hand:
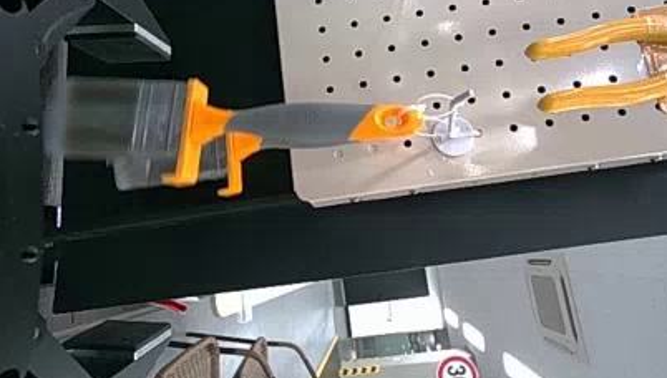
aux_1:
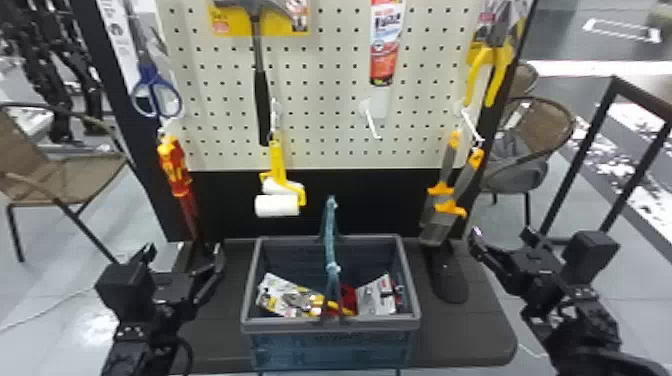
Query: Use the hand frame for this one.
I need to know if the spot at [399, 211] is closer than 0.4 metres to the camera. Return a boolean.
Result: True
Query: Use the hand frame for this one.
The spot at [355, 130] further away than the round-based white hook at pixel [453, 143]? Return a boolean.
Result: False
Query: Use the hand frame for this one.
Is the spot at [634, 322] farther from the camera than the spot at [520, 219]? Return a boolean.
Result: True
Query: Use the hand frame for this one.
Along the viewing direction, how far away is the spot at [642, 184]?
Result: 0.297 metres.
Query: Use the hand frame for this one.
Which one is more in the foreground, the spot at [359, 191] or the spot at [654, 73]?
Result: The spot at [654, 73].
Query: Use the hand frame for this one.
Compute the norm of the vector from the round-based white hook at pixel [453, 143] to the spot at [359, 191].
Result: 0.086 metres.
